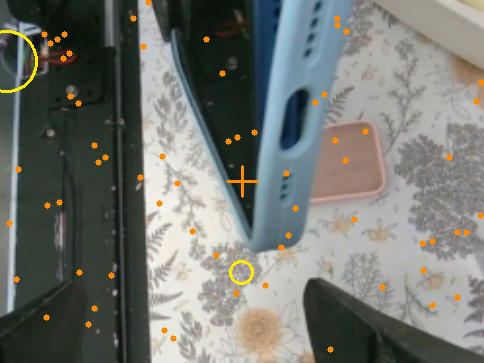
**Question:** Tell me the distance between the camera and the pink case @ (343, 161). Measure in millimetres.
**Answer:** Around 423 millimeters

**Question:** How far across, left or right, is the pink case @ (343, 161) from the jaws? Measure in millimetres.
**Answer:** Right 145 millimeters

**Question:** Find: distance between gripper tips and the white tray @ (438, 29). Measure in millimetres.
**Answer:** Around 390 millimeters

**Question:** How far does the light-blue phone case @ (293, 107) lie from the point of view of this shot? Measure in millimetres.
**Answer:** Around 77 millimeters

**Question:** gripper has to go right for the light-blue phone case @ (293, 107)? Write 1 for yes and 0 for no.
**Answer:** 1

